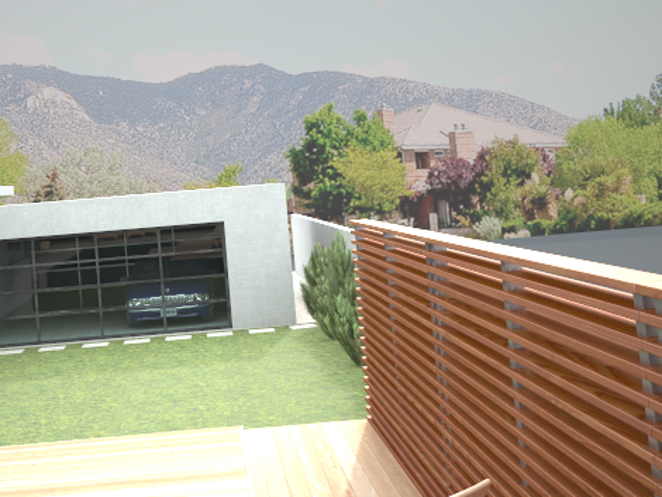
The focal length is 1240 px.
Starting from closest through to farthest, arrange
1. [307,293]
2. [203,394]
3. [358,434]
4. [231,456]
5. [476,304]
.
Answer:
[476,304]
[231,456]
[358,434]
[203,394]
[307,293]

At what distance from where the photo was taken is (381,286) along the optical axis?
31.3 feet

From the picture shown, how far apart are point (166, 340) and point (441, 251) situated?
55.8ft

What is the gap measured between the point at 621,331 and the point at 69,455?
20.0ft

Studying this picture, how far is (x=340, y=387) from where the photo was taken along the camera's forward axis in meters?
16.9

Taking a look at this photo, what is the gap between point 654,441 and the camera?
4.03 metres

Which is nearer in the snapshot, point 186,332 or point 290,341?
point 290,341

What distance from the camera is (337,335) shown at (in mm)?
20406

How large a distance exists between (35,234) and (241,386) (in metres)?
8.46

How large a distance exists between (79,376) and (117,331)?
5041 millimetres

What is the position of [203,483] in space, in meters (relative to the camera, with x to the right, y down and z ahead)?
(-0.83, 1.50, 8.24)

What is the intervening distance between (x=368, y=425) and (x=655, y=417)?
7.08 metres

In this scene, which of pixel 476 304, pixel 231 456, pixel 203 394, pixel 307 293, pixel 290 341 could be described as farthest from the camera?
pixel 307 293

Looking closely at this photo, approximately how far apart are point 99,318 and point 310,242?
8731mm

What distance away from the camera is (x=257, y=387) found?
683 inches

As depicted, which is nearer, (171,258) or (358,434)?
(358,434)

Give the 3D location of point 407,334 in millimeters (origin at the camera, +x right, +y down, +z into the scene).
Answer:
(501, 560, 8498)

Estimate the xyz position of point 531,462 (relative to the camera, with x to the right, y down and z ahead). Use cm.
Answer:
(83, 88, 546)

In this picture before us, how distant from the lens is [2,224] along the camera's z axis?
24.3 metres

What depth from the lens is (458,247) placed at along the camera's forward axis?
650 cm

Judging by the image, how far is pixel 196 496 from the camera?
791 centimetres

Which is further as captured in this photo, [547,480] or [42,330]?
[42,330]

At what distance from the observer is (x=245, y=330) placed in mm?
24673
